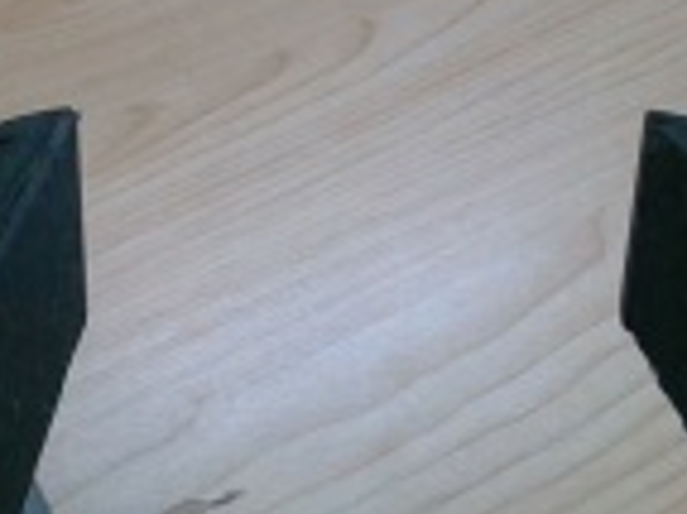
sensor-to-point at (x=295, y=112) distance	31.5 cm.
camera-nearest of the point at (x=223, y=468) and the point at (x=386, y=45)	The point at (x=223, y=468).
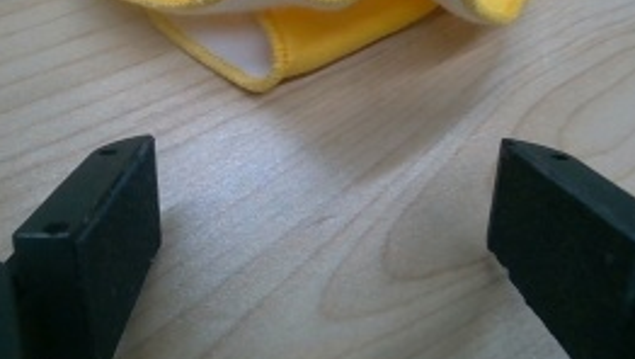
sensor-to-point at (x=507, y=236) distance	9.2 cm.
camera-nearest of the point at (x=604, y=231) and the point at (x=175, y=200)	The point at (x=604, y=231).
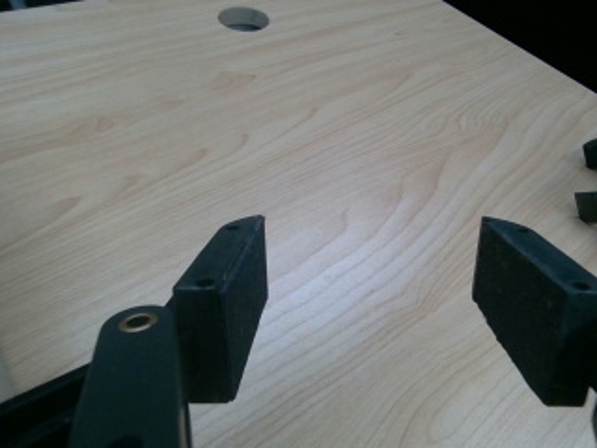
sensor-to-point at (x=418, y=38) distance	42.0 cm.
camera-nearest of the point at (x=560, y=316) and the point at (x=360, y=200)	The point at (x=560, y=316).
